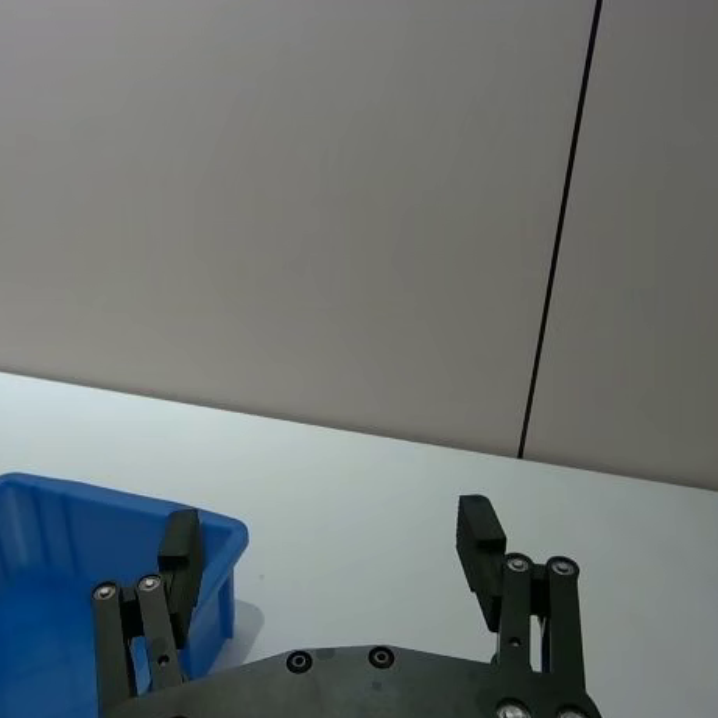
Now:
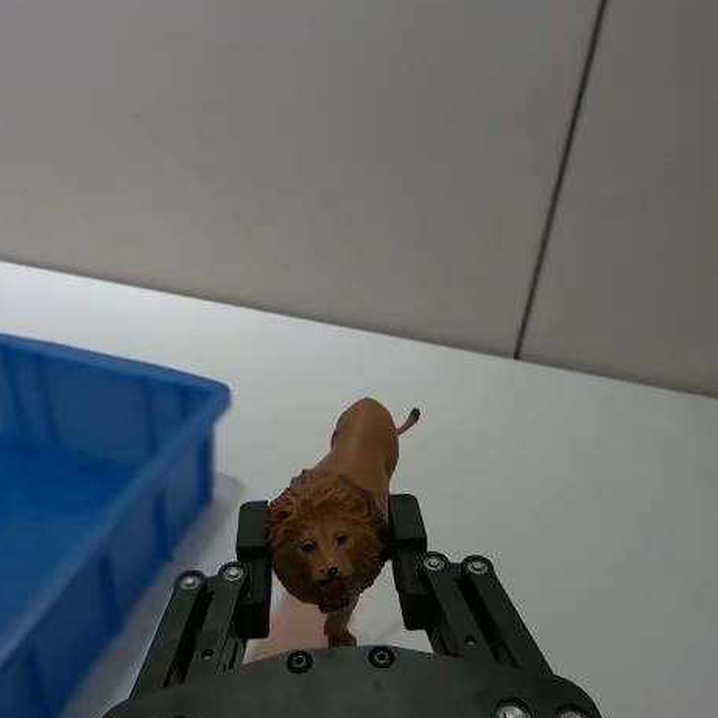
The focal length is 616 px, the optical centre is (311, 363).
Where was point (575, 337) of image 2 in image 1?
[574, 434]
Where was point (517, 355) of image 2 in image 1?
[521, 455]
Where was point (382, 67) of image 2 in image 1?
[374, 197]
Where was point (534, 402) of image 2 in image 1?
[540, 505]
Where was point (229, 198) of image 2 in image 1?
[237, 315]
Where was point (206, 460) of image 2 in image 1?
[226, 593]
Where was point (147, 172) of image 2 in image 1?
[158, 293]
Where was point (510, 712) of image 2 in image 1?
on the gripper
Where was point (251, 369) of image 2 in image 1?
[264, 483]
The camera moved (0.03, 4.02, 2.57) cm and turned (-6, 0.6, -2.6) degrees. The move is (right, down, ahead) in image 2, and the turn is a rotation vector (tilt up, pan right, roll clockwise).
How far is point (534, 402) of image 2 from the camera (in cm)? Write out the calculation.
Same point in image 1: (540, 505)
Lens distortion: small
Without the rotation = (540, 505) rotated by (6, -0.6, 2.6) degrees = (523, 448)
Parallax in y = 448 - 402 = 46 px
Pixels from centre = 448 - 363 = 85 px
Depth = (focal length * move down - pixels from centre * move ahead) / parallax = (616 * 4.02 - 85 * 2.57) / 46 = (2476.32 - 218.45) / 46 = 2257.87 / 46 = 49.1 cm
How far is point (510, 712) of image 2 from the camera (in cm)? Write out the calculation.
Same point in image 1: it moves with the camera, so can't triangulate
Depth by eye ≈ 9.5 cm
